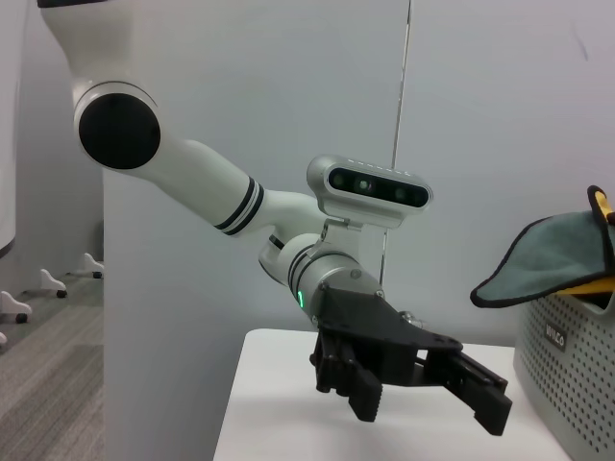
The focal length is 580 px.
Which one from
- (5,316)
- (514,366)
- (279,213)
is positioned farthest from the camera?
(5,316)

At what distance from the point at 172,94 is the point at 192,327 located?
0.343 meters

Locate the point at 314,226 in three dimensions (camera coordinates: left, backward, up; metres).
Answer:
(-0.001, -0.579, 0.006)

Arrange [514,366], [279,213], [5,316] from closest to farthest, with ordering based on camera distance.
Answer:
[279,213] → [514,366] → [5,316]

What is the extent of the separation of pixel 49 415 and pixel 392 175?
1852mm

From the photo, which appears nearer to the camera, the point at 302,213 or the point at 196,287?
the point at 302,213

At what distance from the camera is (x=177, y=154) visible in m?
0.490

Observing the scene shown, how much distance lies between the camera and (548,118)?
2.721 feet

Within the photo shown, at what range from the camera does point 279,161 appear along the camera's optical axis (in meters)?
0.836

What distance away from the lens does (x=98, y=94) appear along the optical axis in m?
0.442

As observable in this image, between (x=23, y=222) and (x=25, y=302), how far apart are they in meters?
0.395

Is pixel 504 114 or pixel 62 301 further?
pixel 62 301

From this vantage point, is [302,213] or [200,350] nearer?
[302,213]

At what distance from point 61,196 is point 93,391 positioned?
1.327 m

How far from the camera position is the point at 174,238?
2.782 ft

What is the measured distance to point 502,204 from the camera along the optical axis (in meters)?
0.859

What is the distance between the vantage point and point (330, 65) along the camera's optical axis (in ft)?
2.643

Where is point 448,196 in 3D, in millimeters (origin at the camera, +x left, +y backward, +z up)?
(-197, -855, 52)

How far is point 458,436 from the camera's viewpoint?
2.078 ft

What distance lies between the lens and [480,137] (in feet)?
2.739

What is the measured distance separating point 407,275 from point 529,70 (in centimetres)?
33.6

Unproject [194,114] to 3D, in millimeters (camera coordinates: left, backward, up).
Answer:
(167, -815, 164)

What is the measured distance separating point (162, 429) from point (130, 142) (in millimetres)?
604
